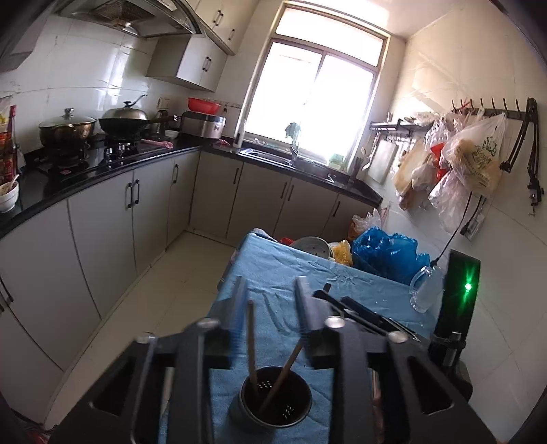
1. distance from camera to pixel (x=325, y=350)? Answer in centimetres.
6.5 cm
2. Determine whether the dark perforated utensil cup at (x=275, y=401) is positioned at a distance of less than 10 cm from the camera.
No
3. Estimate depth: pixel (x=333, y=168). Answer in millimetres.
1951 mm
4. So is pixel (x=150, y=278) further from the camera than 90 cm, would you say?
Yes
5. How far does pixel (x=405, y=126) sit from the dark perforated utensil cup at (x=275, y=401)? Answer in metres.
1.577 m
